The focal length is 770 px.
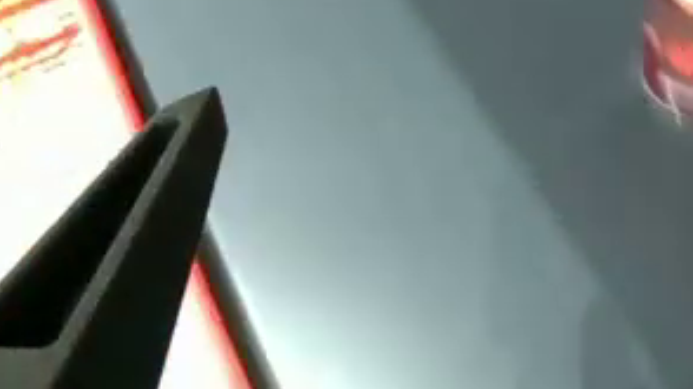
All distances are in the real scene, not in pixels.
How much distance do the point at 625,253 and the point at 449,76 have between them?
109mm

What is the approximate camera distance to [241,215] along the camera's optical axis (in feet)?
1.09

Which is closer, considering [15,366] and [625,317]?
[15,366]

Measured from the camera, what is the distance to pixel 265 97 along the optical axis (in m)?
0.35

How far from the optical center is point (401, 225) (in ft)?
1.02

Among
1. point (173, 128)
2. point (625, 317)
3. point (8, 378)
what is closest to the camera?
point (8, 378)

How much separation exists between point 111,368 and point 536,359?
21.4cm

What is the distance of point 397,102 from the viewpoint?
33.7 cm

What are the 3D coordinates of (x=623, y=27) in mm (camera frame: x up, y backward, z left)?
(74, -324, -122)

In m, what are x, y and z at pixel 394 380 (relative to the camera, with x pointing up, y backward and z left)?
(-0.068, -0.288, -0.019)

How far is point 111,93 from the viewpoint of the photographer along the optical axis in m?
0.37

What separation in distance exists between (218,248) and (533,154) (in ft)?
0.44

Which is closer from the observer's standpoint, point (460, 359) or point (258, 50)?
point (460, 359)

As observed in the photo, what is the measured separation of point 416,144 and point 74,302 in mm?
242

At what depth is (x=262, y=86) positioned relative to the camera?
0.36 m

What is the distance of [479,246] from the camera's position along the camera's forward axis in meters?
0.30

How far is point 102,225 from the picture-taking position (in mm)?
99

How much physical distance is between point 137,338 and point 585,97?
0.849 ft

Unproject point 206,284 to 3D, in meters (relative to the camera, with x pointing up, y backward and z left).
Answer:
(-0.035, -0.323, 0.054)

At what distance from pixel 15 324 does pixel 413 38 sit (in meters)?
0.28

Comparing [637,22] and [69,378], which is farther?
[637,22]

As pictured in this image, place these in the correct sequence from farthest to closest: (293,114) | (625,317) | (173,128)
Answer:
(293,114) → (625,317) → (173,128)

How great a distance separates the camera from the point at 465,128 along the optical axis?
32.3 cm
